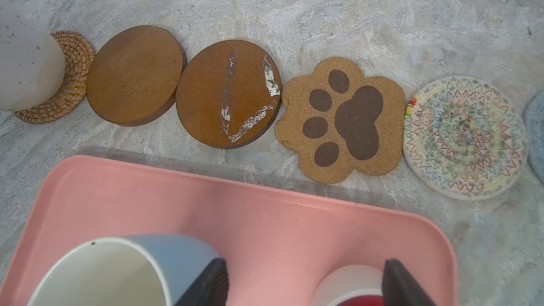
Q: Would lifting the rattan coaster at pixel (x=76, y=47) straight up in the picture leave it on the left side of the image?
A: Yes.
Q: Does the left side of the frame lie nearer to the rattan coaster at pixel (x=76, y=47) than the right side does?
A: Yes.
